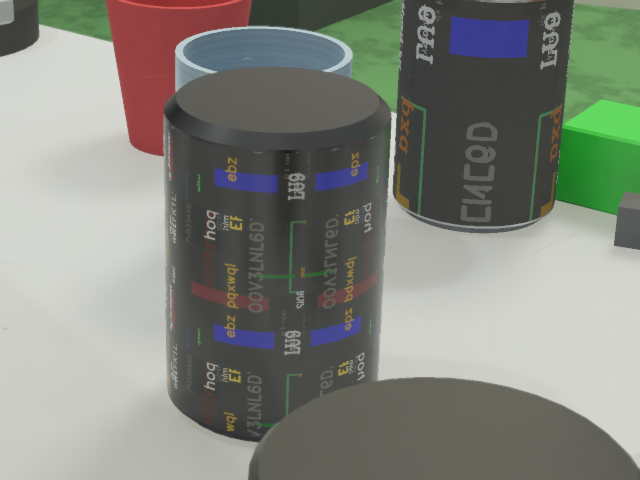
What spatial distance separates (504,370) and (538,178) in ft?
0.44

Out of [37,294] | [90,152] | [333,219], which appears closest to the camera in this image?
[333,219]

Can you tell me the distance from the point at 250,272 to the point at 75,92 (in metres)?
0.38

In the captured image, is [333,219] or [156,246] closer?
[333,219]

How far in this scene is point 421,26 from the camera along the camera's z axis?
0.66m

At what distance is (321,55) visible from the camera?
650mm

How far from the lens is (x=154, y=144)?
29.77 inches

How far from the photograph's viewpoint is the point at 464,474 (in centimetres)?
30.0

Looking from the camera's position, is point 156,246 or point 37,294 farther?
point 156,246

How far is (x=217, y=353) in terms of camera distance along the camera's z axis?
506mm

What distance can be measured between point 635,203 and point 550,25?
0.285 ft

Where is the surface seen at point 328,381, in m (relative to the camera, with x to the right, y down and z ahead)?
(0.003, 0.046, 0.511)

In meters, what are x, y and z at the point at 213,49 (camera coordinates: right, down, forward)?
(-0.044, -0.080, 0.650)

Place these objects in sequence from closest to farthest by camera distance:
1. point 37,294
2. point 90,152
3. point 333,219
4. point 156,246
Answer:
point 333,219 → point 37,294 → point 156,246 → point 90,152

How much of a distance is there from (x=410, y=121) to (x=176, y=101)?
199mm

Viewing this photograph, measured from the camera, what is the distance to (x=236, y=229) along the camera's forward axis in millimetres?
485

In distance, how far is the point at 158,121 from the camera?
2.455 ft

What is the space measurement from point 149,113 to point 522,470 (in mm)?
474

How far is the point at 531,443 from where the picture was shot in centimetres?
31.1

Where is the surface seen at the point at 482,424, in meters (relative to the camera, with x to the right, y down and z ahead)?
(0.033, 0.038, 0.317)

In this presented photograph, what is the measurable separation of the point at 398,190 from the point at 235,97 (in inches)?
8.12

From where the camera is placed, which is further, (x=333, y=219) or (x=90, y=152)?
(x=90, y=152)

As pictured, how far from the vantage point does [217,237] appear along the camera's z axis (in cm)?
48.9
